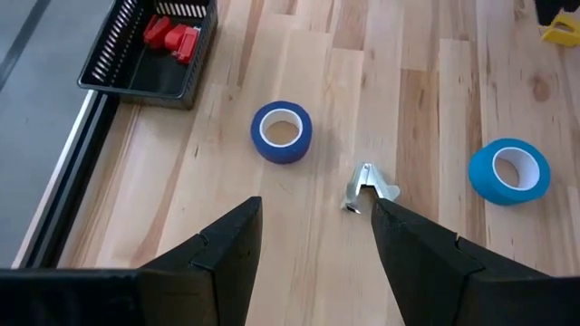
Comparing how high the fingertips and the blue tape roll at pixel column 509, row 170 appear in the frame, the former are lower.
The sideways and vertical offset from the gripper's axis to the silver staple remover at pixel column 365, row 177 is 60 millimeters to the right and 51 millimeters down.
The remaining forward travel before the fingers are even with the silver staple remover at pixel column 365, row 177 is 168 millimeters.
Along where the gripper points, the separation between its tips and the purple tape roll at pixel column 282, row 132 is 218 millimeters.
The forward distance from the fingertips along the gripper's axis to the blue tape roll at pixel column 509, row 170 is 182 millimeters.
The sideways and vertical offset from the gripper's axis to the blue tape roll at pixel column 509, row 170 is 212 millimeters to the right and 50 millimeters down.
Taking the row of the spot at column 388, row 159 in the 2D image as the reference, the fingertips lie below it.
